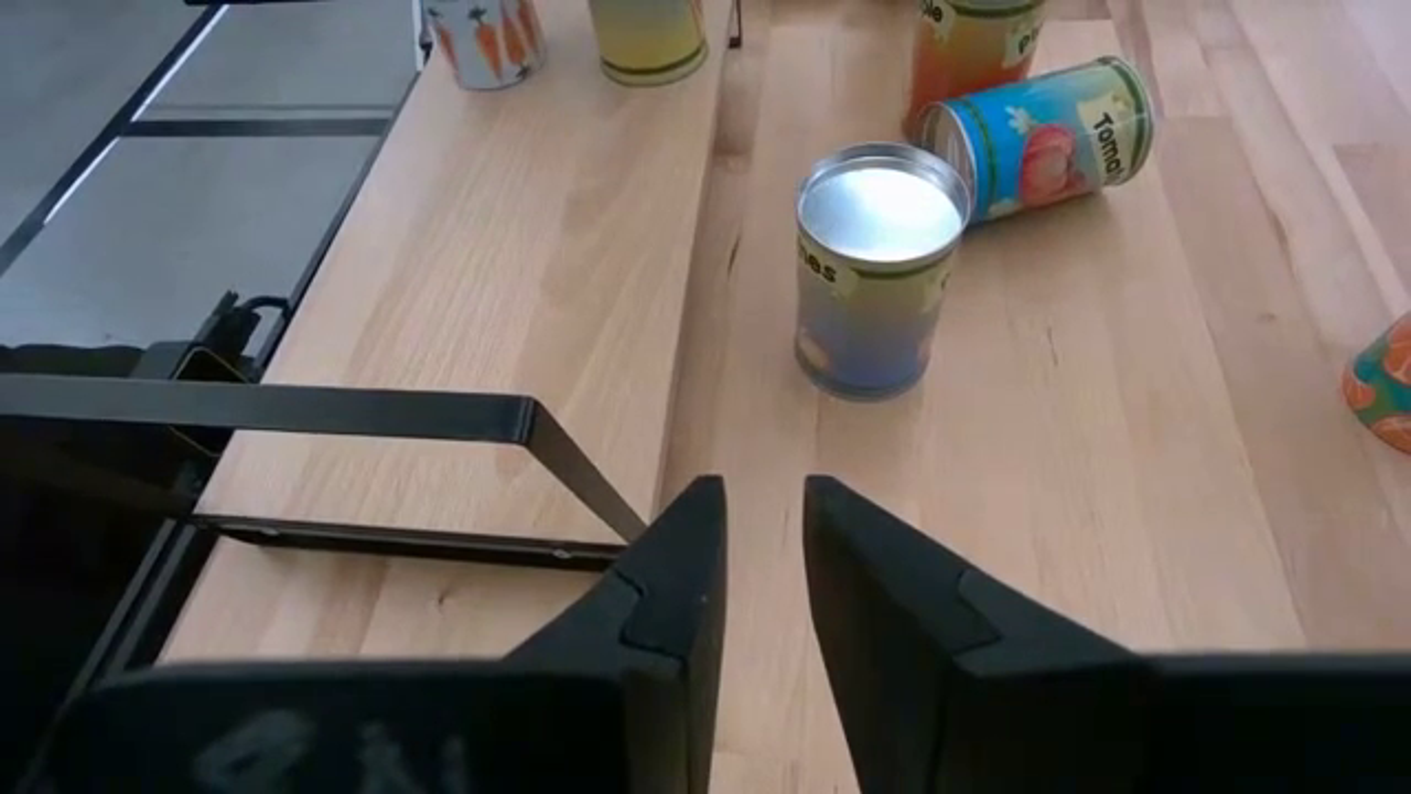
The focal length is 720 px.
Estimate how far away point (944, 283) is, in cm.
29.5
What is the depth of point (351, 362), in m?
0.334
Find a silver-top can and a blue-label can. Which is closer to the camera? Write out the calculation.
Silver-top can: pixel (876, 265), depth ≈ 27.0 cm
Blue-label can: pixel (1037, 137), depth ≈ 34.9 cm
Depths: 27.0 < 34.9
Answer: silver-top can
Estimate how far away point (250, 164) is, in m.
1.800
